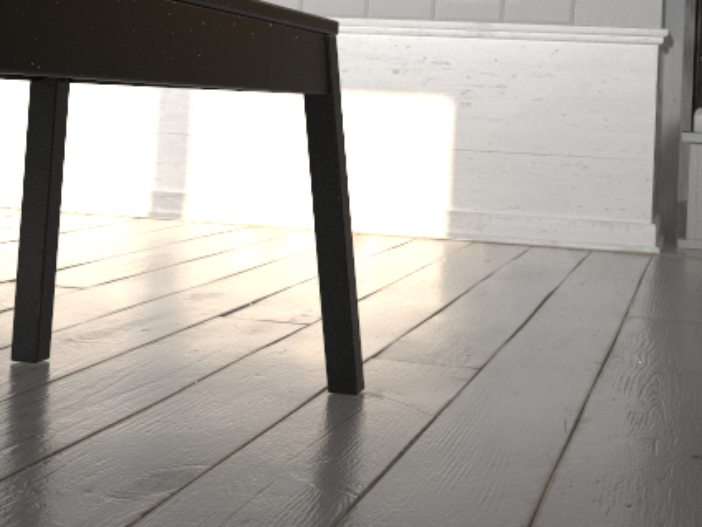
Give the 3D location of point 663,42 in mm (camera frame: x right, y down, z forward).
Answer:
(832, -586, 3868)

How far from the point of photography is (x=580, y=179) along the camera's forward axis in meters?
3.97

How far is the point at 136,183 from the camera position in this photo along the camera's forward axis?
4.28m

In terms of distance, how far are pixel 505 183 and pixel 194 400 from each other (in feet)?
7.74

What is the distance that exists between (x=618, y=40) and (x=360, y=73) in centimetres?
72

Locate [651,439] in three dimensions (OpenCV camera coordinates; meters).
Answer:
(0.33, 0.19, 1.68)

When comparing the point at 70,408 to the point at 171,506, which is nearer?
the point at 171,506

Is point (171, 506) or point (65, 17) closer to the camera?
point (65, 17)

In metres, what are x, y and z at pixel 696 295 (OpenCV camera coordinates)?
(0.70, 0.06, 3.04)

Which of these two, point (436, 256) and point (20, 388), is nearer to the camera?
point (20, 388)

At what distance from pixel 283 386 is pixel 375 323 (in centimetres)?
58

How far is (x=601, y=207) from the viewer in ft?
13.0

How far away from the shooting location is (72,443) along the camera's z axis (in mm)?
1521

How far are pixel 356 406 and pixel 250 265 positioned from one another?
1.42 meters

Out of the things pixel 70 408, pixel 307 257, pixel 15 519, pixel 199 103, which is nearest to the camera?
pixel 15 519

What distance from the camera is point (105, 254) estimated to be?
10.6 feet

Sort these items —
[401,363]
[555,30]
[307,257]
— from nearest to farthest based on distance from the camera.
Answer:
[401,363] → [307,257] → [555,30]

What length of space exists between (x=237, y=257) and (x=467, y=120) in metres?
0.98

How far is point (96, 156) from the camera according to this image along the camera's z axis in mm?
4299

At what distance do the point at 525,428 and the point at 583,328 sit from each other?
32.3 inches

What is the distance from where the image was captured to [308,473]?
1454 mm

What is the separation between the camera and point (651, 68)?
3896mm

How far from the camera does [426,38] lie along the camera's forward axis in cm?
403
